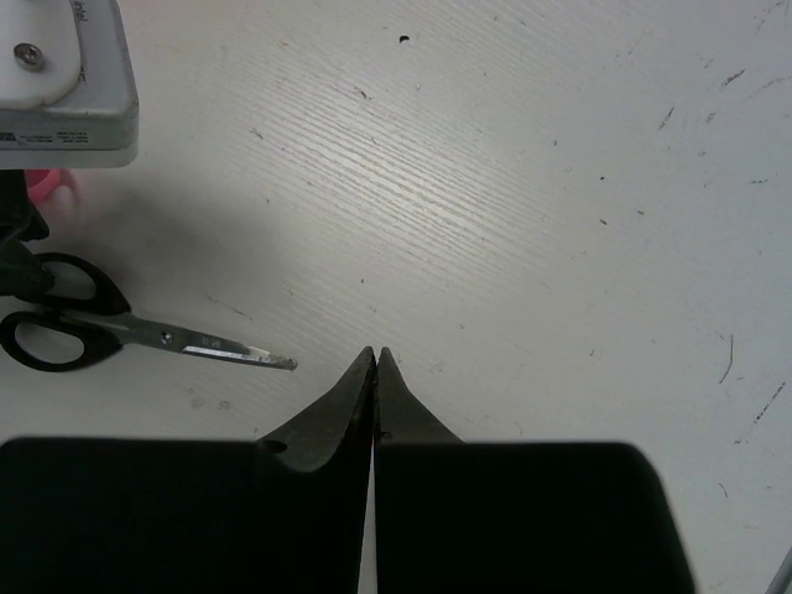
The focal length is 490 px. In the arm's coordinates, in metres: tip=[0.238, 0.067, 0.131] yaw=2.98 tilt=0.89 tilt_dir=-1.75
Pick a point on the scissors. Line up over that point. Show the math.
Scissors: pixel (100, 321)
Going straight down, the gripper lands at: (380, 334)
Error right in the image ≈ -0.153 m
Error up in the image ≈ 0.005 m
Image right, in the arm's axes = (cos(yaw), sin(yaw)) = (cos(2.98), sin(2.98)) = (-0.987, 0.161)
Image up, in the arm's axes = (-sin(yaw), cos(yaw)) = (-0.161, -0.987)
Move = error right × image right + error up × image up = -0.153 × (-0.987, 0.161) + 0.005 × (-0.161, -0.987) = (0.150, -0.030) m
New position = tip + move = (0.238, 0.067) + (0.150, -0.030) = (0.388, 0.037) m
Length of the move = √(0.150² + (-0.030)²) = 0.153 m
Lined up before the move (within 0.02 m)? 0.153 ≥ 0.02, so no
